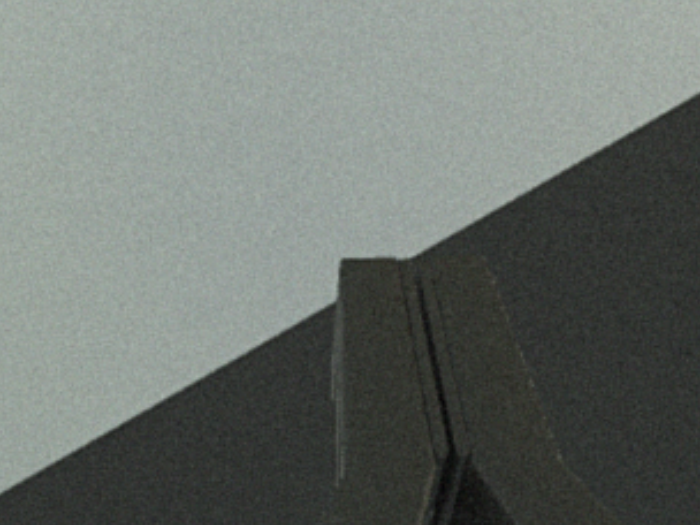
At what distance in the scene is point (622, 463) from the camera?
2.115m

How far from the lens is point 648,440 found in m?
2.060

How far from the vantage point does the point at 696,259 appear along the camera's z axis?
1682mm

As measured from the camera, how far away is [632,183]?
1546 mm

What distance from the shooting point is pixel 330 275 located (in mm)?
466

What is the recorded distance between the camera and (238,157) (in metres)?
0.410
